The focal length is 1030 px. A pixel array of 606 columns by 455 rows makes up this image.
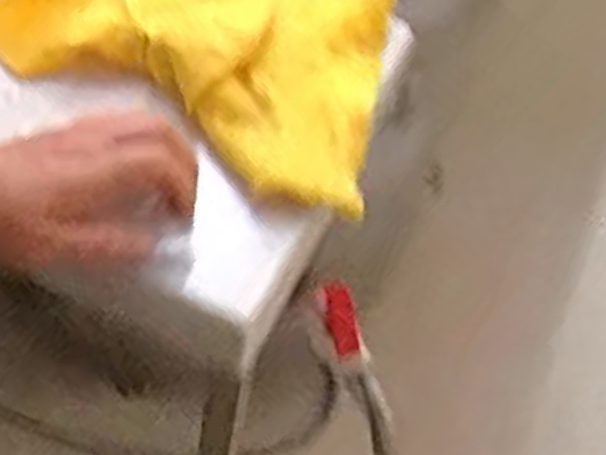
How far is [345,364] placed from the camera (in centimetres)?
105.3

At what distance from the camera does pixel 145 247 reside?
0.507m

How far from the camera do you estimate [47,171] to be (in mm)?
497

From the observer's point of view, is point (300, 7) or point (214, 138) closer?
point (214, 138)

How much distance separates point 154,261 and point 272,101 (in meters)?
0.136

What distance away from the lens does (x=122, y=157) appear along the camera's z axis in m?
0.506

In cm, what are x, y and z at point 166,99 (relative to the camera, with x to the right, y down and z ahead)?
(-7.9, -7.5, 59.1)

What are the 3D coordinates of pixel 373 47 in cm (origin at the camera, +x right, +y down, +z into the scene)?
(4.4, -11.3, 64.9)

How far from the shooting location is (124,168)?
1.659ft

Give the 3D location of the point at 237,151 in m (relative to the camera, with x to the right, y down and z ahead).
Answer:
(-0.037, -0.042, 0.569)

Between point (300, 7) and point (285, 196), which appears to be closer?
point (285, 196)

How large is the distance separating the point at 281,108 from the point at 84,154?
0.139 metres

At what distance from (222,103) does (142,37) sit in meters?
0.068

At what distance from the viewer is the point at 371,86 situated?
2.068 ft

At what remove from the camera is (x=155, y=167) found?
1.675ft

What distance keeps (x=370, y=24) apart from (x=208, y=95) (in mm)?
136

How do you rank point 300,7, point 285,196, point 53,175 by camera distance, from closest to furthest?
point 53,175 → point 285,196 → point 300,7

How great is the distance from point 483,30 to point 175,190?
0.646m

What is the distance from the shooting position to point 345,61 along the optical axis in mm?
637

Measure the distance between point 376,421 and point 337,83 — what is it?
53.4 centimetres

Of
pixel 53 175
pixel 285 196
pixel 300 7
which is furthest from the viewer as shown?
pixel 300 7

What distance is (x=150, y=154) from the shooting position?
1.672ft
